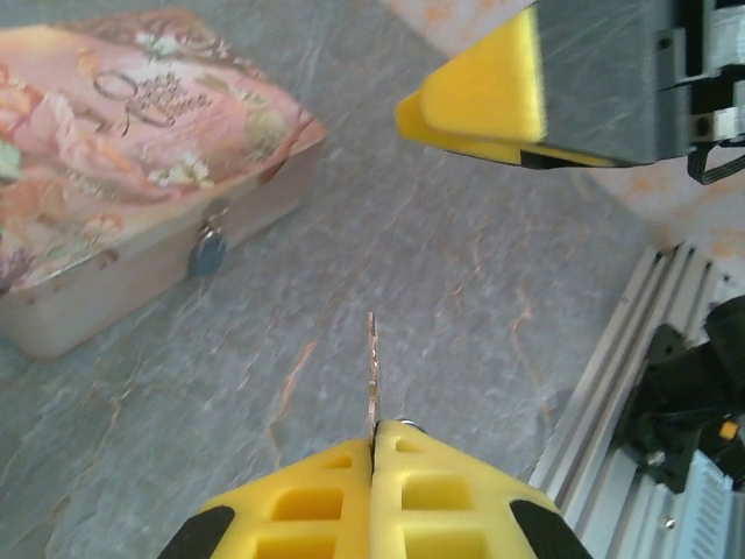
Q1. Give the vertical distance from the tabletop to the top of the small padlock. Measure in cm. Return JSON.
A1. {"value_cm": 7.5}

